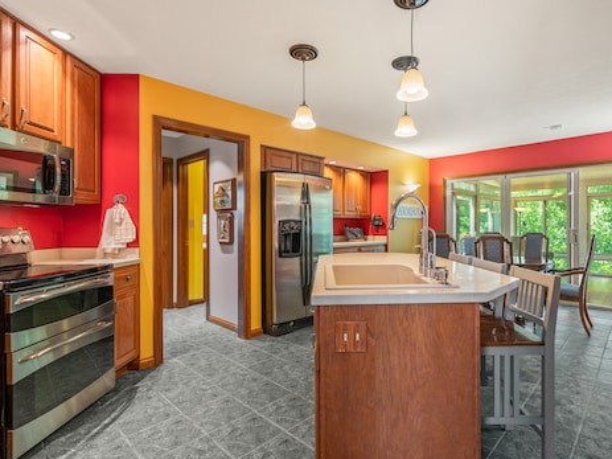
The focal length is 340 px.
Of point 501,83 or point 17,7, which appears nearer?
point 17,7

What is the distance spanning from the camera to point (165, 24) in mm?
2329

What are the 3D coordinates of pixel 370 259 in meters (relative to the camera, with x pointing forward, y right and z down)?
(2.51, 0.50, 0.23)

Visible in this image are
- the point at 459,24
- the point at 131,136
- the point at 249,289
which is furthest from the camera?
the point at 249,289

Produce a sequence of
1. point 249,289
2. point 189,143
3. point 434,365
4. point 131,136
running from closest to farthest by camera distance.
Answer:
point 434,365 < point 131,136 < point 249,289 < point 189,143

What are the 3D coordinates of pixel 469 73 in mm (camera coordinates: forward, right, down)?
(2759, 1418, -1339)

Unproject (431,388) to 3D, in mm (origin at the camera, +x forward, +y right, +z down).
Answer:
(1292, 500, 622)

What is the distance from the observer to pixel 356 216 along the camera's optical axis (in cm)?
555

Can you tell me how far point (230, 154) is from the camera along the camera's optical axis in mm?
3965

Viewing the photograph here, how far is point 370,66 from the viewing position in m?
2.74

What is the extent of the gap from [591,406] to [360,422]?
71.6 inches

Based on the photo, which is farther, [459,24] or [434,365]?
[459,24]

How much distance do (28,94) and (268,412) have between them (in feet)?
8.40

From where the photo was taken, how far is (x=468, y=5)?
190 cm

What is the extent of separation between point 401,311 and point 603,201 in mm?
5404

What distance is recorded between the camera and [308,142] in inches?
170

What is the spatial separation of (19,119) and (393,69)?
2.62 metres

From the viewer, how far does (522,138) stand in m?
4.73

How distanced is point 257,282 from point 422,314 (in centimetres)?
271

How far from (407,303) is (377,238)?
443 cm

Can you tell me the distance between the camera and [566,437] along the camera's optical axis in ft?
5.69

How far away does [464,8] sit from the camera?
6.32 ft

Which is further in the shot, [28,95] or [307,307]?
[307,307]
